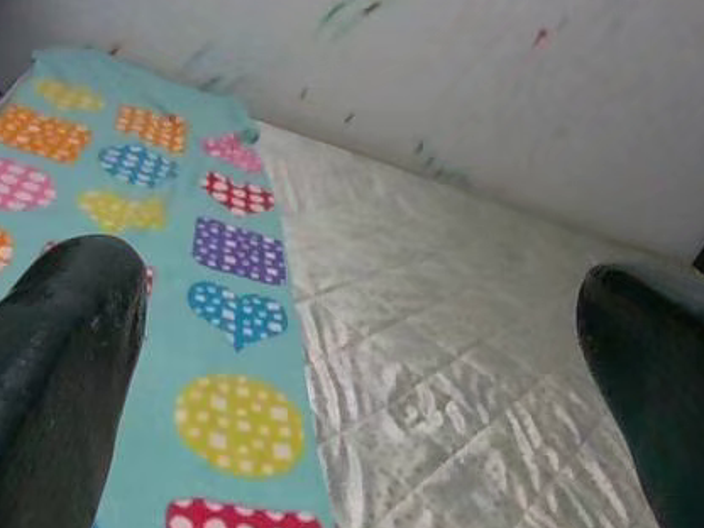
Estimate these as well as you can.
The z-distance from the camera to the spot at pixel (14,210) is 80.5cm.
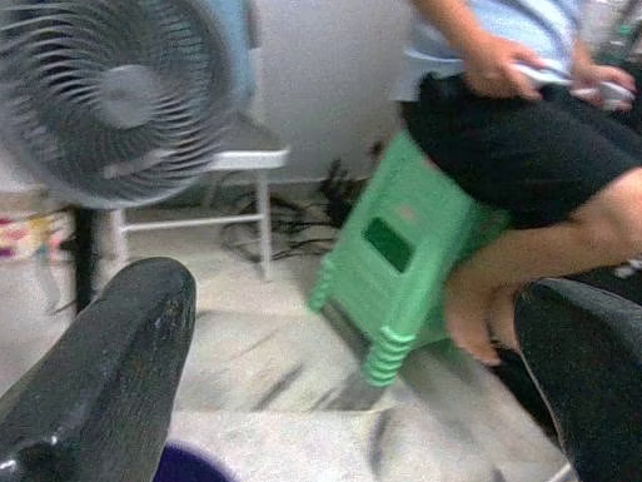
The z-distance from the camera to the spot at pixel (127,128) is 53.5cm.
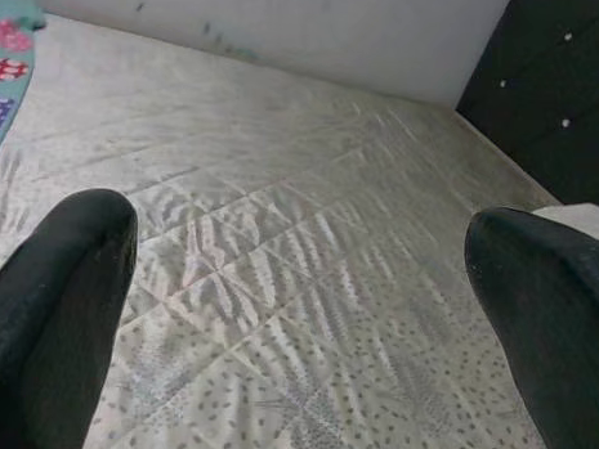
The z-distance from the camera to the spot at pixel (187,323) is 59.1cm.
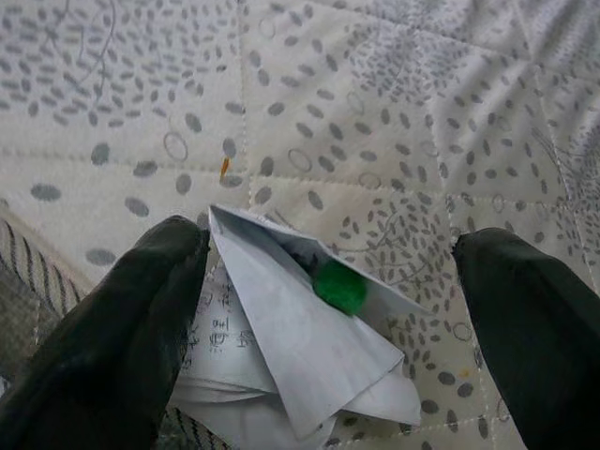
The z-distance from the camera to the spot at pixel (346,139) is 17.4cm.
